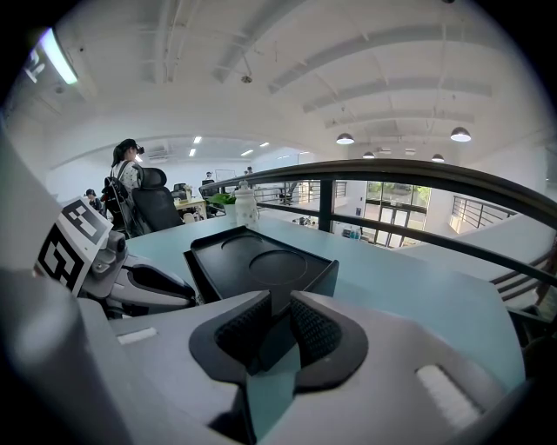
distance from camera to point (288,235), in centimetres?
50 cm

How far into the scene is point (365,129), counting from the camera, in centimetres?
414 cm

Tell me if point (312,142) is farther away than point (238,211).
yep

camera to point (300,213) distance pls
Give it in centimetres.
72 cm

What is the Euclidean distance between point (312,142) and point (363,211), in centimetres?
451 cm

